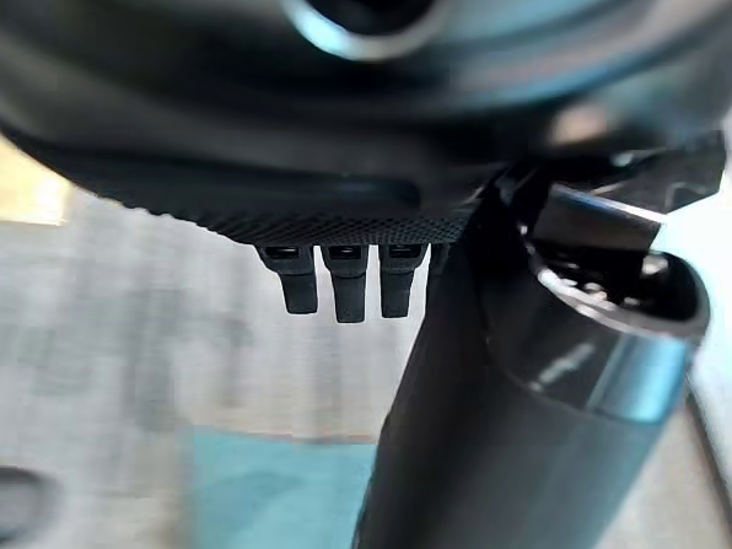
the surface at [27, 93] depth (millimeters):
49
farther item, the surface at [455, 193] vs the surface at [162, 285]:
surface at [162, 285]
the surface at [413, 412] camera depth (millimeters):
77
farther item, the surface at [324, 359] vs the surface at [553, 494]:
surface at [324, 359]
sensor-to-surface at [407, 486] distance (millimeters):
76
